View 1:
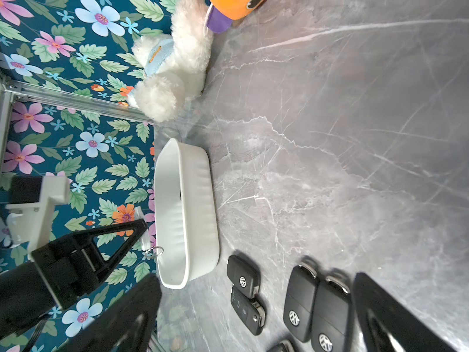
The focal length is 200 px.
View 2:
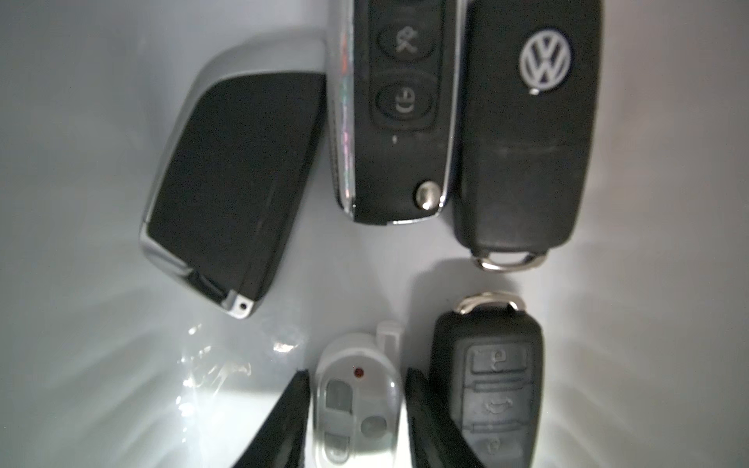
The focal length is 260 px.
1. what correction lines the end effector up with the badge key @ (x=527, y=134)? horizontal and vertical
right 4cm, then up 8cm
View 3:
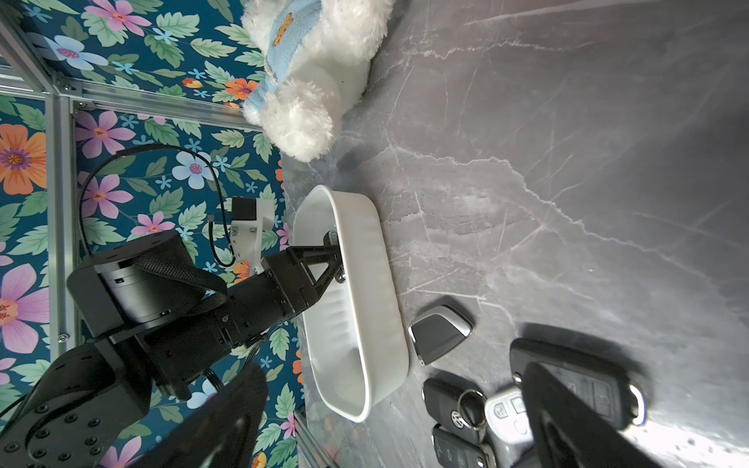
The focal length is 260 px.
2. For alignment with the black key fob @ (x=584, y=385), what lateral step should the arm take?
right 11cm
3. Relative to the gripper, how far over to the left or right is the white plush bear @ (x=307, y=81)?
left 7cm
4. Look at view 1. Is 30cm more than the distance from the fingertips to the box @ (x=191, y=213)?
yes
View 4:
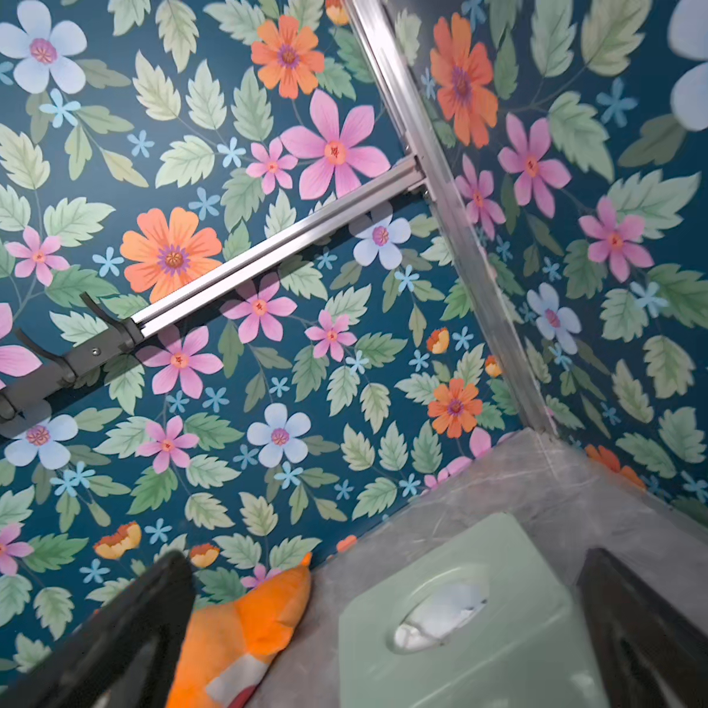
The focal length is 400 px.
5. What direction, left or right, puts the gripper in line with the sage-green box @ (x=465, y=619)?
right
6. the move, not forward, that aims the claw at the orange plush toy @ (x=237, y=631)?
left 15cm, then down 36cm
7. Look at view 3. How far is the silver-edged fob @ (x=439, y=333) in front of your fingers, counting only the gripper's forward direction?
~11cm
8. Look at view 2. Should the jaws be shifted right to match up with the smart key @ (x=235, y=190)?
no
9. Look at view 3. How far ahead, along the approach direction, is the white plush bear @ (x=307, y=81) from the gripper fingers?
~19cm
